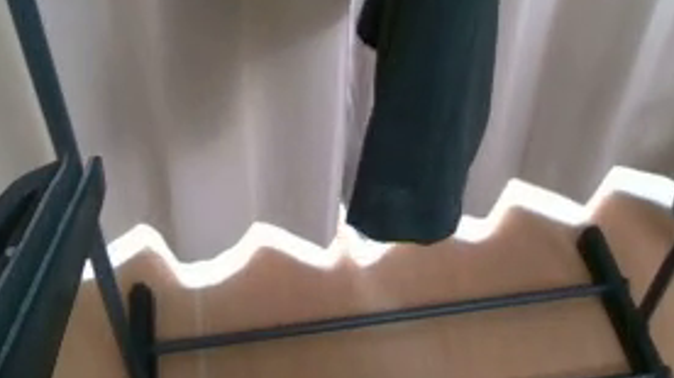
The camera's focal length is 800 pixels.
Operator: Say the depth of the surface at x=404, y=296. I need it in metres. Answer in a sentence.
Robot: I'd say 1.30 metres.
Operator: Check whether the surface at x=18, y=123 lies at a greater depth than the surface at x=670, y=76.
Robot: nope
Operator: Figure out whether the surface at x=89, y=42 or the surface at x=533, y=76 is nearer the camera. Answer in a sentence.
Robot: I'd say the surface at x=89, y=42.
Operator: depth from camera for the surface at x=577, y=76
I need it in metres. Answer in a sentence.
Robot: I'd say 1.21 metres.
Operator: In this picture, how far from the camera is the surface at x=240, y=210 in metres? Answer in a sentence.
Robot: The depth is 1.29 metres.
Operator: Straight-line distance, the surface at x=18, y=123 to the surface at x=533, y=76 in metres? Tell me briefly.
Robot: 0.75 metres
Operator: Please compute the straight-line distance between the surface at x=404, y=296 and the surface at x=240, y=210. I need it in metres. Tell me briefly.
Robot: approx 0.30 metres
